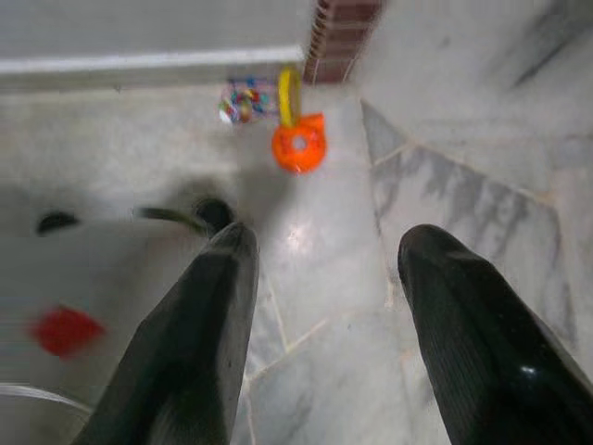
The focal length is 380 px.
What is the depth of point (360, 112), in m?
0.631
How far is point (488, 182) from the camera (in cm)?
65.8
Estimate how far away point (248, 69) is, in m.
0.560
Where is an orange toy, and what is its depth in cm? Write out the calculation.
Location: (299, 146)
Endpoints: (272, 146), (325, 141)
Span in the image = sqrt((325 - 272)^2 + (146 - 141)^2) = 53 px
Actual span ≈ 8.9 cm
Depth = focal length * actual span / span in the image = 380 * 8.9 / 53 = 63.8 cm
